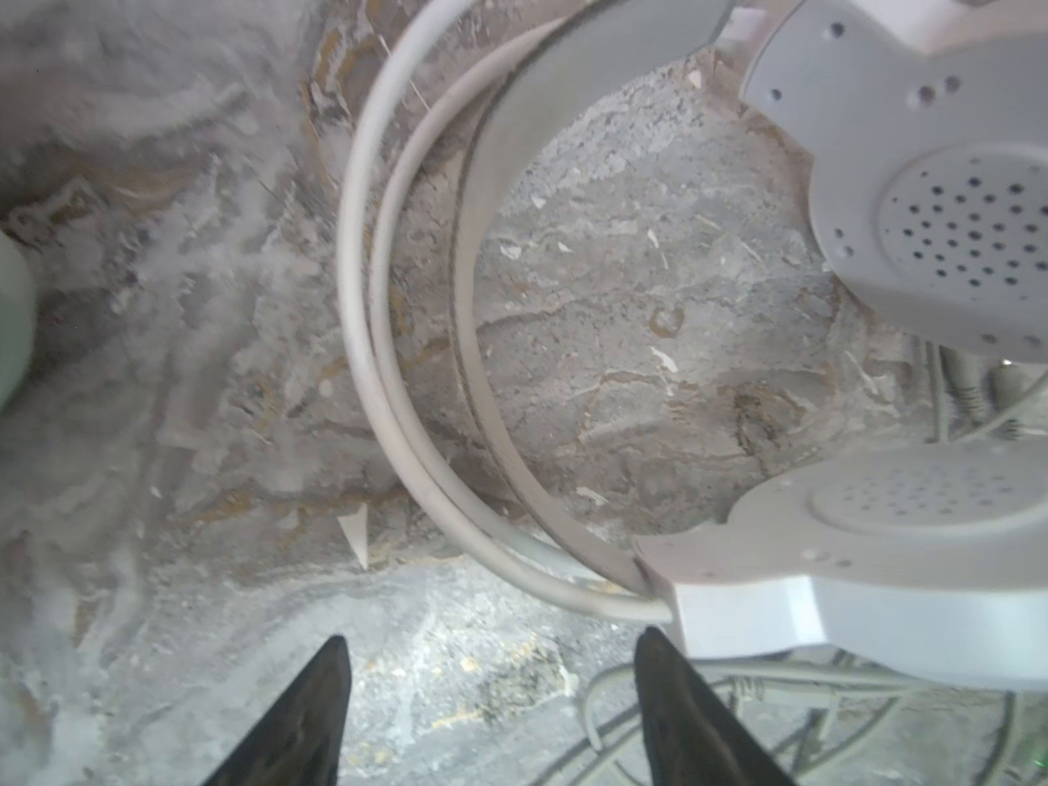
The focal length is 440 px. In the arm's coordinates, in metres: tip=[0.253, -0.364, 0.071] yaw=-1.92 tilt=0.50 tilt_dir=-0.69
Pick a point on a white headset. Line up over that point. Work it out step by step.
White headset: at (992, 232)
Spot straight below the gripper: (457, 561)
Error right in the picture ≈ 0.144 m
Error up in the picture ≈ 0.095 m
Picture right, in the arm's axes = (cos(yaw), sin(yaw)) = (cos(-1.92), sin(-1.92)) = (-0.342, -0.940)
Picture up, in the arm's axes = (-sin(yaw), cos(yaw)) = (0.940, -0.342)
Move = error right × picture right + error up × picture up = 0.144 × (-0.342, -0.940) + 0.095 × (0.940, -0.342) = (0.040, -0.168) m
New position = tip + move = (0.253, -0.364) + (0.040, -0.168) = (0.293, -0.532) m
Length of the move = √(0.040² + (-0.168)²) = 0.173 m
Lined up before the move (within 0.02 m)? 0.173 ≥ 0.02, so no
